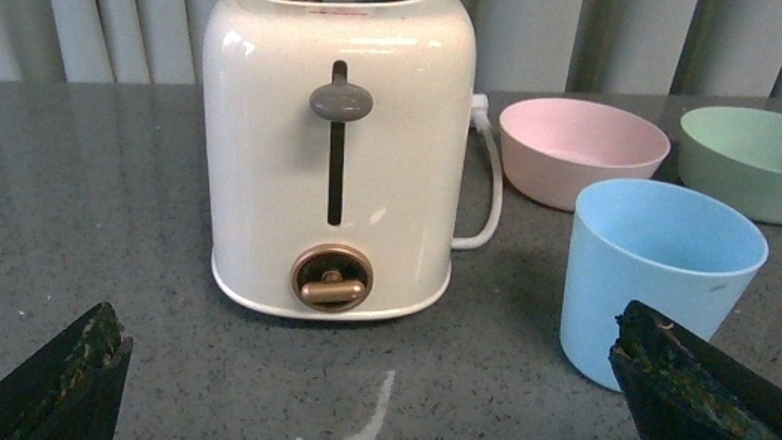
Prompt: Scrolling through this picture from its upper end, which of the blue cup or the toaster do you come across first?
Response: the toaster

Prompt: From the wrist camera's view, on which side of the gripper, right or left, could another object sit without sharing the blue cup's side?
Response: left

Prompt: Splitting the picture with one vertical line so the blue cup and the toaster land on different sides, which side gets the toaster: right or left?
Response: left

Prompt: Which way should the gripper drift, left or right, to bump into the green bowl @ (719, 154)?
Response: right

